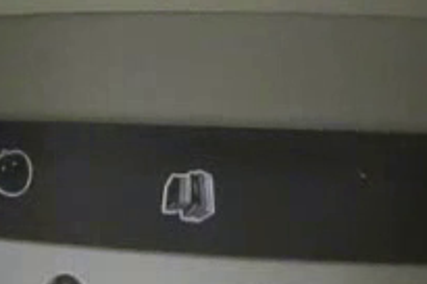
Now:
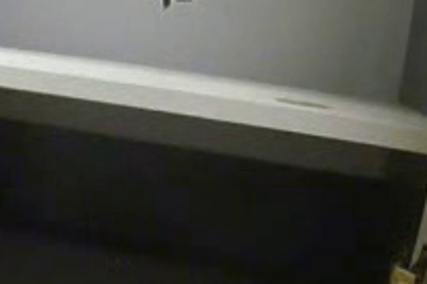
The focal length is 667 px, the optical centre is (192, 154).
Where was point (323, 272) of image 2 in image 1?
out of view
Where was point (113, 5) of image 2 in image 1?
out of view
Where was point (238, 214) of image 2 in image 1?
out of view
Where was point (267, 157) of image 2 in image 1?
out of view
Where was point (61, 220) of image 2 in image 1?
out of view
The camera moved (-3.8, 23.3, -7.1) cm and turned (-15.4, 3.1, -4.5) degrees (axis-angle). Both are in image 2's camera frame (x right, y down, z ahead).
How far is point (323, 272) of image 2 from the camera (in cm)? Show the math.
In image 1: out of view, so can't triangulate
Estimated depth ≈ 64.4 cm
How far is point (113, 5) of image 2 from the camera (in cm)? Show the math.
In image 1: out of view, so can't triangulate
Estimated depth ≈ 62.1 cm
